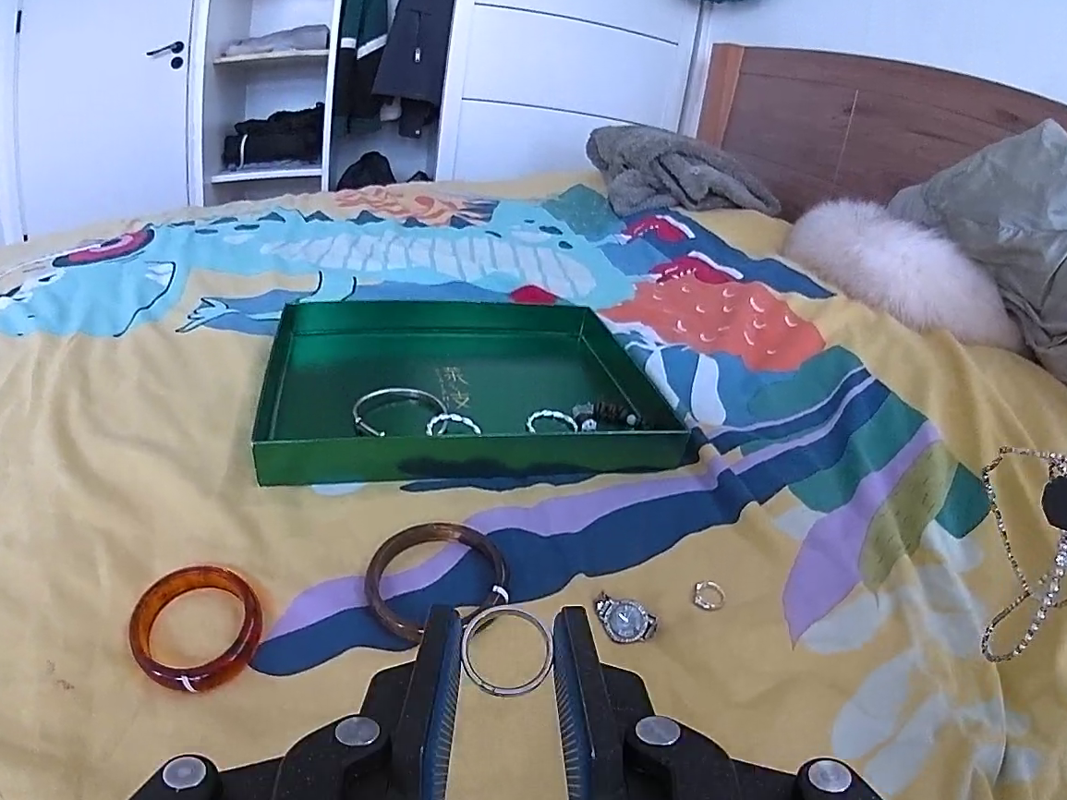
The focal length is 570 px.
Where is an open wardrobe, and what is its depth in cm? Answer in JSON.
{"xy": [346, 29], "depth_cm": 121.1}
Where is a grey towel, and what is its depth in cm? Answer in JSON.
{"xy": [679, 172], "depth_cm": 83.5}
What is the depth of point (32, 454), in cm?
32.3
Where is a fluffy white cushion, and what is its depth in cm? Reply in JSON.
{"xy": [901, 273], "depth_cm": 49.1}
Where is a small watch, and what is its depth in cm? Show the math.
Location: (625, 617)
Opposite edges: (601, 596), (645, 640)
Apparent size = √((645 - 601)² + (640 - 596)²) = 62 px
Real size ≈ 3.5 cm
Depth = focal length × real size / apparent size = 570 × 3.5 / 62 = 32.2 cm
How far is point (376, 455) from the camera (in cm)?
34.8
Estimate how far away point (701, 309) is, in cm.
62.1
